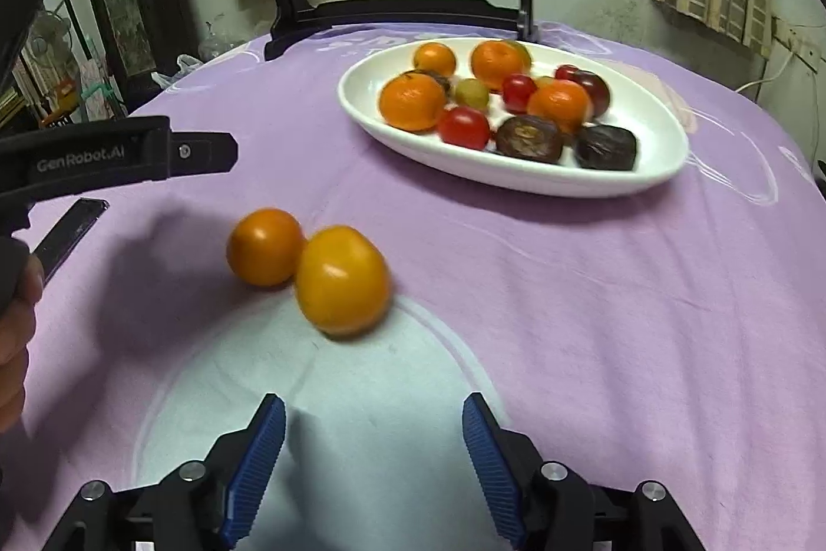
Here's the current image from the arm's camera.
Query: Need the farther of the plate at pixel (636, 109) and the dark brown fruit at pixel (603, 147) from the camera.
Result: The plate.
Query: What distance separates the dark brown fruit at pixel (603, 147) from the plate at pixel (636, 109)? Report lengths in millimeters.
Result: 118 millimeters.
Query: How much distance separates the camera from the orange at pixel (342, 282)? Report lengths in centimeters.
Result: 12.6 centimeters.
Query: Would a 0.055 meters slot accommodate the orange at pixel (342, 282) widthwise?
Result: Yes.
